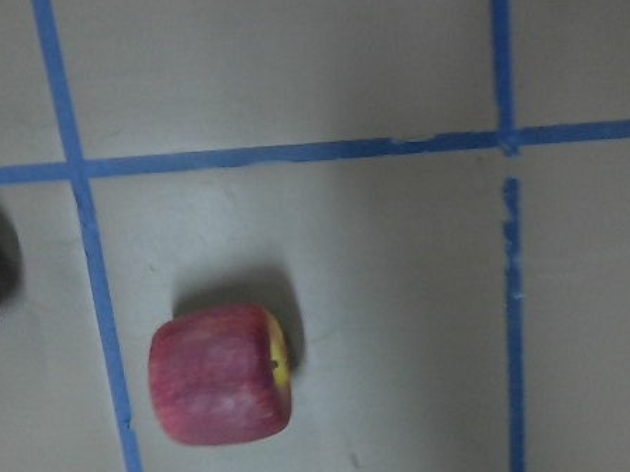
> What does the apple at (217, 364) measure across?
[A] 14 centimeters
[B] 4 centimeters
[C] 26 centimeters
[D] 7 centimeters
D
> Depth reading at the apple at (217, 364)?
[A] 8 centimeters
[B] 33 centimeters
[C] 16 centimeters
B
